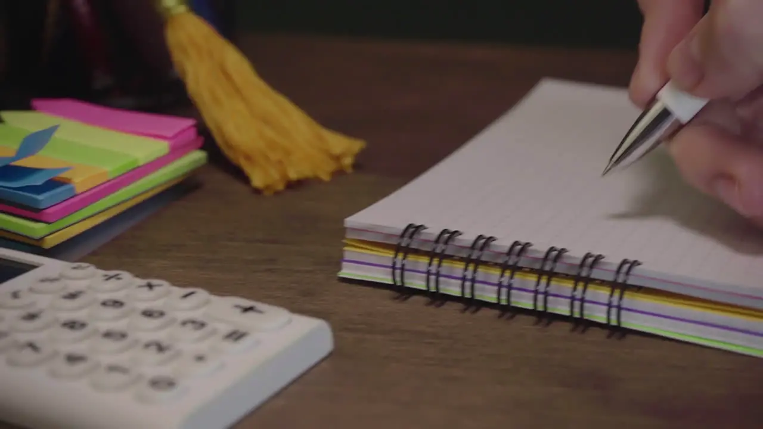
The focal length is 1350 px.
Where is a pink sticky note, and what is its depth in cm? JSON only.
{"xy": [120, 120], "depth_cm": 39.3}
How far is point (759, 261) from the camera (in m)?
0.317
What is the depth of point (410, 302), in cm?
32.7
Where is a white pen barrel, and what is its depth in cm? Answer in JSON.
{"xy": [681, 102], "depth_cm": 33.8}
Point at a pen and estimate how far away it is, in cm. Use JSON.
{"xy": [656, 125], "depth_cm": 34.2}
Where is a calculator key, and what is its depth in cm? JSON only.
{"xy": [248, 314], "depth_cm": 29.6}
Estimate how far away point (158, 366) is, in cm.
27.7
